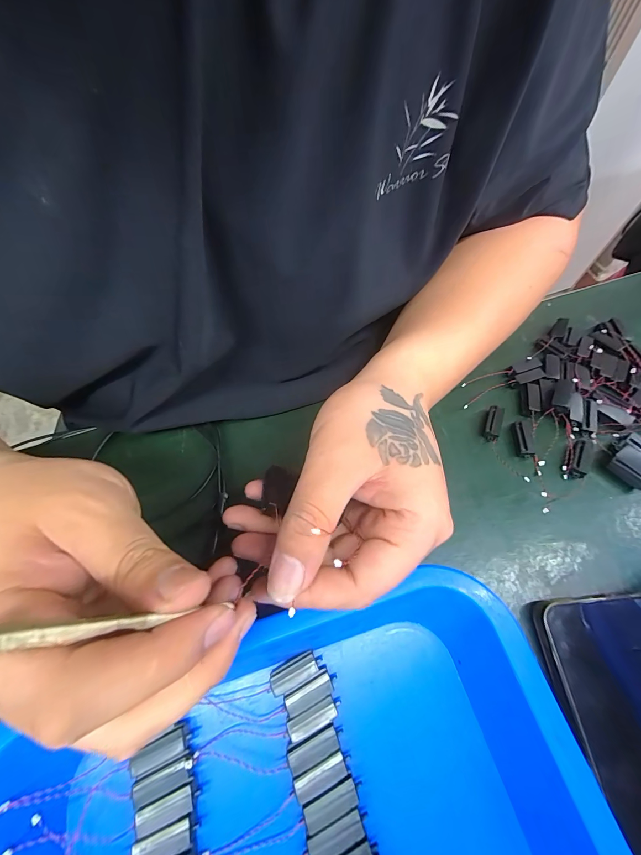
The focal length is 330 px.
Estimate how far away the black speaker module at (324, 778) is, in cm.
16.8
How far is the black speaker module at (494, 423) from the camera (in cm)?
26.7
